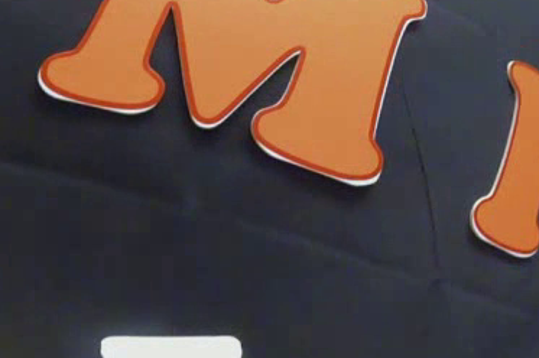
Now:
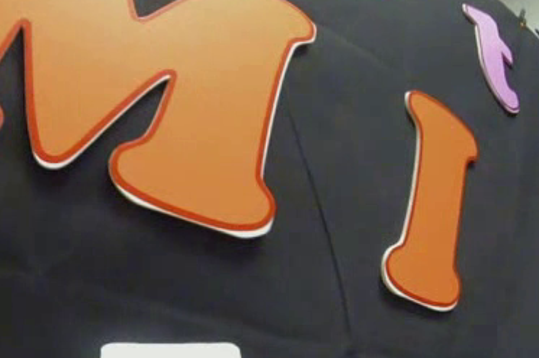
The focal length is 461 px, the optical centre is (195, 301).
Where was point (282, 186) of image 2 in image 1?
[391, 145]
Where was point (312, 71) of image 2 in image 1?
[422, 43]
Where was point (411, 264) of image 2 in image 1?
[497, 214]
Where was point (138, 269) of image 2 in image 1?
[272, 209]
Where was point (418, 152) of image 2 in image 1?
[515, 116]
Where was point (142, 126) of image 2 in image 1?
[278, 94]
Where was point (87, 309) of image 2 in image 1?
[231, 236]
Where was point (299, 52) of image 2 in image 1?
[412, 28]
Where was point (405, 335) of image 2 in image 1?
[485, 274]
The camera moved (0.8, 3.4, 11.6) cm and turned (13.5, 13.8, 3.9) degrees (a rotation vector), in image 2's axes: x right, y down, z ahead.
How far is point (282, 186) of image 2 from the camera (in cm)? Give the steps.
Same point in image 1: (391, 145)
Lens distortion: too large to triangulate
Depth by eye ≈ 44.4 cm
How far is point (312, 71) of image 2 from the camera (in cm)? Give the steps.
Same point in image 1: (422, 43)
Lens distortion: too large to triangulate
Depth by eye ≈ 46.8 cm
